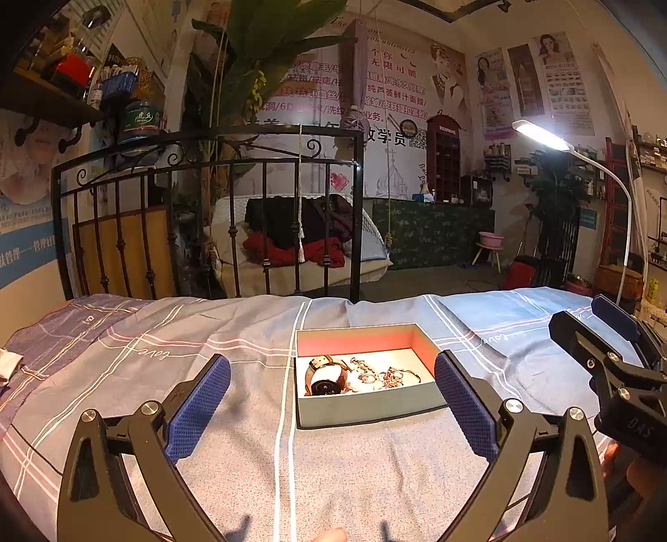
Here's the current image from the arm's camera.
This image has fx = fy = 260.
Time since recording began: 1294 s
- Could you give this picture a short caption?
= Open jewellery box on a bed
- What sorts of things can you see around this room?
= There is a bed with a patterned cover, an open box of jewellery, a black metal bed frame, a lit lamp, a large plant, a seat with dark and red cloth on it, and posters on the walls.
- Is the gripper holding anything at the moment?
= No, the jaws in front are open and not holding anything.
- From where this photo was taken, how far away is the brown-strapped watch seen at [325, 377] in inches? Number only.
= 12.9
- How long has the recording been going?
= It has been going for 1294 seconds.
